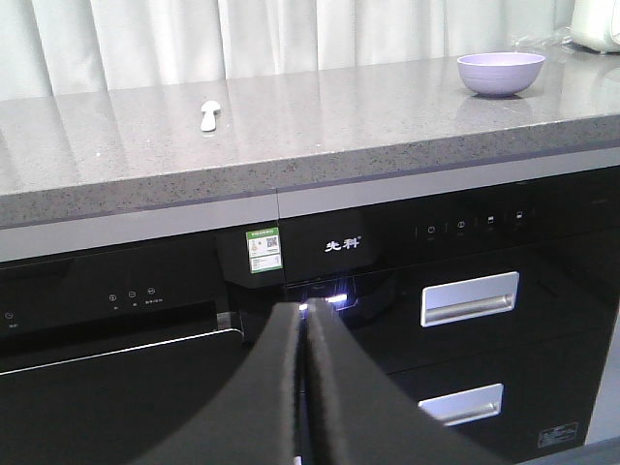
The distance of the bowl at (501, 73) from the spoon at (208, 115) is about 45.9 cm.
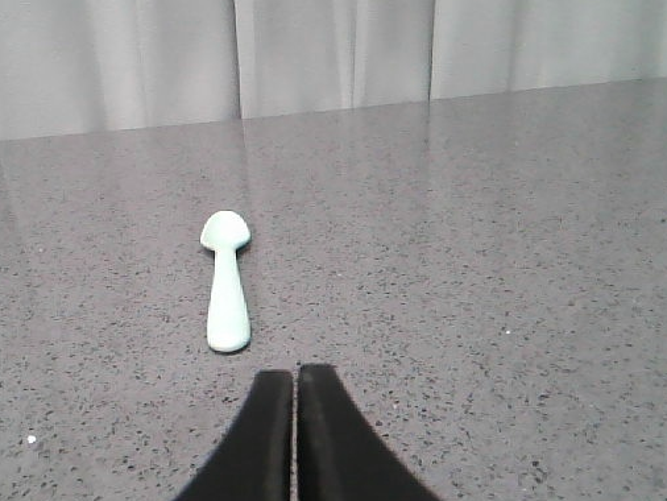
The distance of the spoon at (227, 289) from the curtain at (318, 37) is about 46.4 cm.
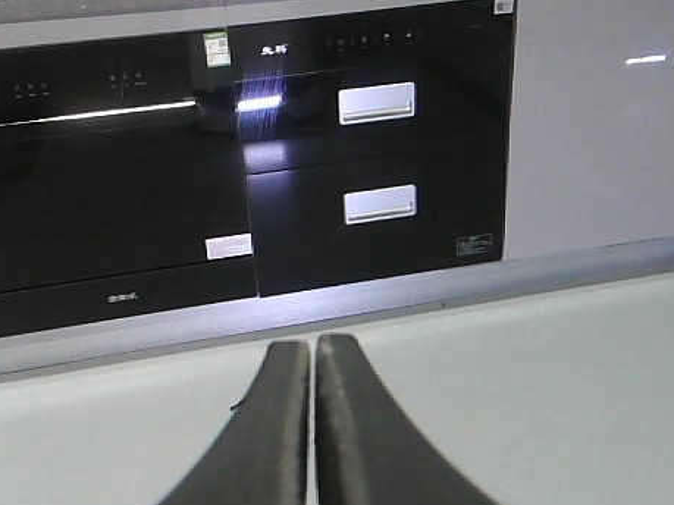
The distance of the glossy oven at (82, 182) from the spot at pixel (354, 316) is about 69.4 cm.
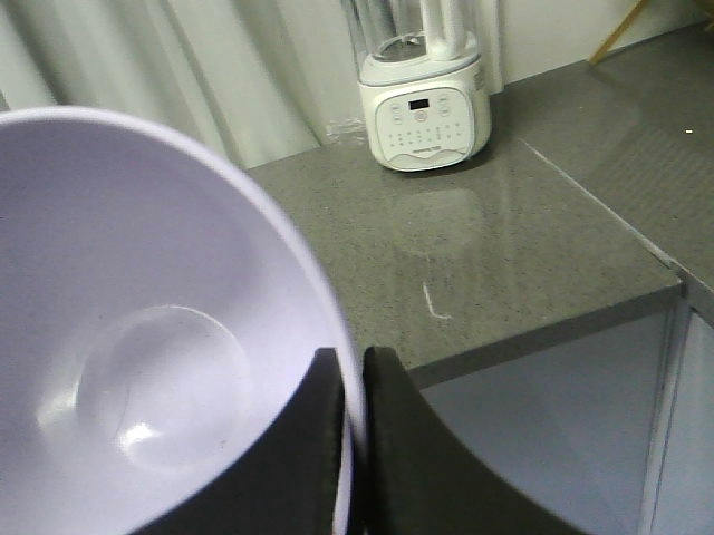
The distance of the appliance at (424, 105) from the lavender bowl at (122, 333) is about 71.2 cm.
